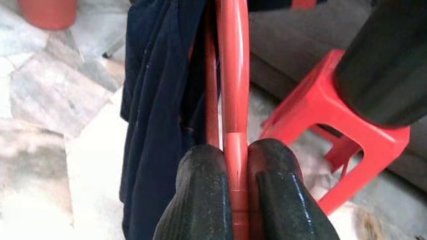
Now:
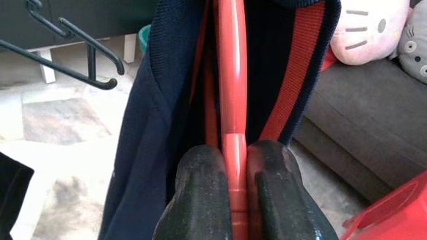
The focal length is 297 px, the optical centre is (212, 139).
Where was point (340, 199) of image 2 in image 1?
[255, 103]
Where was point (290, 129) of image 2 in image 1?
moved
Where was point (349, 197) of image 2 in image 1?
[264, 100]
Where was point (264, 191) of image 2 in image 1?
on the gripper
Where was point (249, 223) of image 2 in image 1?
on the gripper
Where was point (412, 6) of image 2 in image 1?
out of view
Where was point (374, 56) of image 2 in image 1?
out of view
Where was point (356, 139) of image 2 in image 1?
[262, 41]
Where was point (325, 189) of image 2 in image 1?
hidden
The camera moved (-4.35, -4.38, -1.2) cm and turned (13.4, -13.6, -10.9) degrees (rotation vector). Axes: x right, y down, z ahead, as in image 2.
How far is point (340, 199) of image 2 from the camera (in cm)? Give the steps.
Same point in image 1: (255, 103)
Lens distortion: small
Without the rotation = (255, 103) rotated by (-13.4, 13.6, 10.9) degrees = (331, 189)
Shift in y = 189 - 199 = -10 px
Pixels from centre = 189 - 139 = 50 px
Depth = (focal length * move down - pixels from centre * move ahead) / shift = (297 * (-4.38) - 50 * (-1.2)) / (-10) = (-1300.86 - (-60)) / (-10) = -1240.86 / (-10) = 124.1 cm
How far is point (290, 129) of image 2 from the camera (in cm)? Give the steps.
Same point in image 1: it moved, so can't triangulate
Estimated depth: about 12.3 cm
